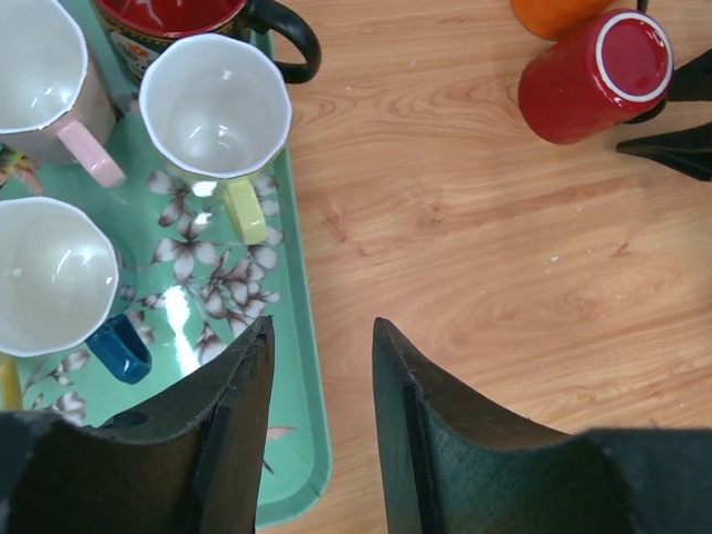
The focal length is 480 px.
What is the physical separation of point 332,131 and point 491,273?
18.7 cm

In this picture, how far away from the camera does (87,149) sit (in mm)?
256

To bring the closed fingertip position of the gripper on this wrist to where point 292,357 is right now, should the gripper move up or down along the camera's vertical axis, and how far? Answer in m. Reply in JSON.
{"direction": "down", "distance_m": 0.054}

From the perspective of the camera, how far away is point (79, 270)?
0.333 meters

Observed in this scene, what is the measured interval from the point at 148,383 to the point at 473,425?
1.101ft

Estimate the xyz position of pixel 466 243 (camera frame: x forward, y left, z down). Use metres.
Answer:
(0.433, -0.097, -0.021)

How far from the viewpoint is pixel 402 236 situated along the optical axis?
0.418 meters

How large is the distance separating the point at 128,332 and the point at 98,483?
27.0 cm

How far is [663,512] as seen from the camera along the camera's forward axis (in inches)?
1.26

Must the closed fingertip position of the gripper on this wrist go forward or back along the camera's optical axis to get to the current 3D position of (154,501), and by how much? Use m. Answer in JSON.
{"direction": "back", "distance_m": 0.098}

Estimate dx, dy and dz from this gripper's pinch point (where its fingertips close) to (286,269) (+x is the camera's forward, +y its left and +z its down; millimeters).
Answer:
(238, 46, -17)

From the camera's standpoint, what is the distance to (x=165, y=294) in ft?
1.176

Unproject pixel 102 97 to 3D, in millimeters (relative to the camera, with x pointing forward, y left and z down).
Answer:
(283, 154, -103)

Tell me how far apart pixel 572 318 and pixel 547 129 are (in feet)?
0.575

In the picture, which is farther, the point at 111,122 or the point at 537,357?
the point at 537,357

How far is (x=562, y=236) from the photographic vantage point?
0.460 meters

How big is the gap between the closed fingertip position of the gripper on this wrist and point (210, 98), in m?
0.201

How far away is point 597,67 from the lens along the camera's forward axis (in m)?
0.374

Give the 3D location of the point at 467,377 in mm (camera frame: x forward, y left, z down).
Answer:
(429, -98, 98)

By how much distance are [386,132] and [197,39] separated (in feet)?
0.634

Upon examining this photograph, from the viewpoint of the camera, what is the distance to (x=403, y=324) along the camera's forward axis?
0.415 meters

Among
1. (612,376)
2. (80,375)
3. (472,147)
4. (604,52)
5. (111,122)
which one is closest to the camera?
(111,122)

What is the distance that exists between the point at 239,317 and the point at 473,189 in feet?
0.763

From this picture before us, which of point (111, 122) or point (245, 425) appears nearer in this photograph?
point (245, 425)

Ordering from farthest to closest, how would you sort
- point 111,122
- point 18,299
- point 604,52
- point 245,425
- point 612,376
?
point 612,376
point 604,52
point 111,122
point 18,299
point 245,425

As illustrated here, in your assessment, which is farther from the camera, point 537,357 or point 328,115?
point 537,357

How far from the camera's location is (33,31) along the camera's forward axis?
0.879 feet
